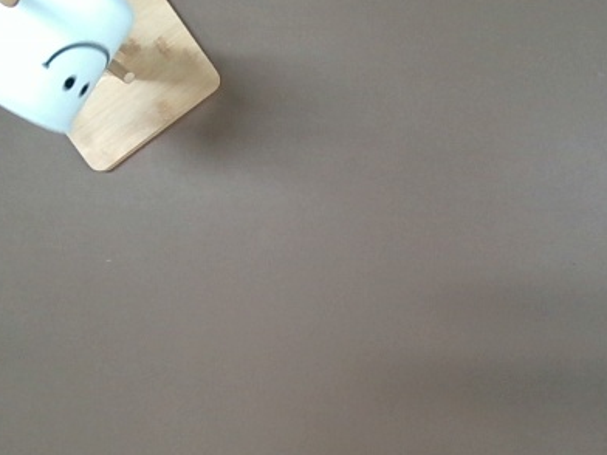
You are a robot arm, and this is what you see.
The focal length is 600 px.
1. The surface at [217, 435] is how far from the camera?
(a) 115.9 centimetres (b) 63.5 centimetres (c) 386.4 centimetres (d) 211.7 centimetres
b
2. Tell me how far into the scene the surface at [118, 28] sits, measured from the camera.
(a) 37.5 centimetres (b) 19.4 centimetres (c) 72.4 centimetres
a
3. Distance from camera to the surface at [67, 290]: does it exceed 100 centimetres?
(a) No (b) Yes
a
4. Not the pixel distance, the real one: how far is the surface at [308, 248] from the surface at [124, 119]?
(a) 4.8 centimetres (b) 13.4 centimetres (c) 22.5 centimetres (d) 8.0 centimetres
c
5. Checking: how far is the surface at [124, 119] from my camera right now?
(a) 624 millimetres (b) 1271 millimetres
a
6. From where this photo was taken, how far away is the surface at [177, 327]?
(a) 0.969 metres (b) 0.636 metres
b
